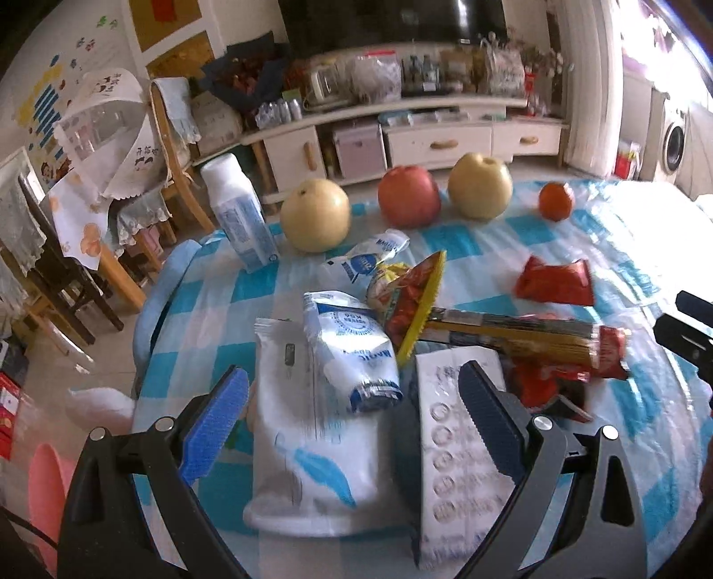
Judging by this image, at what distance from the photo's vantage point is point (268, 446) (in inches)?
4.92

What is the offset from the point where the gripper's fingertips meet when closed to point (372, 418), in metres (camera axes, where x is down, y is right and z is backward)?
(0.040, 0.012, -0.016)

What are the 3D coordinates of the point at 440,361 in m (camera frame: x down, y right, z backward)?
(0.043, 0.054, -0.156)

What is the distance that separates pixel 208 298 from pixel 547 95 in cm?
188.7

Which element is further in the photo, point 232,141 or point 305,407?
point 232,141

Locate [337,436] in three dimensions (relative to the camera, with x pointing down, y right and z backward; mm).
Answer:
(81, -8, -136)

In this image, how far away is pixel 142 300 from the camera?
3.456 feet

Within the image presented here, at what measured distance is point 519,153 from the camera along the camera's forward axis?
1.165m

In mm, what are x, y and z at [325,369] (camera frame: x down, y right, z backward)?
(43, -15, -145)

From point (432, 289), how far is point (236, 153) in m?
1.310

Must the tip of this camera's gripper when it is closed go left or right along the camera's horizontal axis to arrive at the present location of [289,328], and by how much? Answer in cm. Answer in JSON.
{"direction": "left", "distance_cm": 4.2}

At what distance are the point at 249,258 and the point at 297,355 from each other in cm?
17.3

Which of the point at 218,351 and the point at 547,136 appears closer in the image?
the point at 218,351

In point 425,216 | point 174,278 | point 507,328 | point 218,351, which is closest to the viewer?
point 507,328

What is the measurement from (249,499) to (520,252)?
333mm

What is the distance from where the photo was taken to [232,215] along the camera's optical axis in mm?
254

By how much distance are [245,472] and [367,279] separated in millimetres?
184

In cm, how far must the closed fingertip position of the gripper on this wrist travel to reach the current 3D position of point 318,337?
3.2

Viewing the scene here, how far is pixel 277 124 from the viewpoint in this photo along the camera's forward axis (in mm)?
1003

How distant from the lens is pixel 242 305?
27.5 centimetres

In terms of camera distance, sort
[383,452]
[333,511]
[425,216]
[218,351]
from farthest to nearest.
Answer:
[425,216], [218,351], [383,452], [333,511]

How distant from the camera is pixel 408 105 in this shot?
3.320 ft

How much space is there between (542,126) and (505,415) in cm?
171.3

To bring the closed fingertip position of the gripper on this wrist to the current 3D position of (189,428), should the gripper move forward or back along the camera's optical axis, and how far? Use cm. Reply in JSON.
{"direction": "back", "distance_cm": 6.6}

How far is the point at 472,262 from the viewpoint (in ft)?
0.833

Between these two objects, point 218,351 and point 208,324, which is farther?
point 208,324

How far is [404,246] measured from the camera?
0.267m
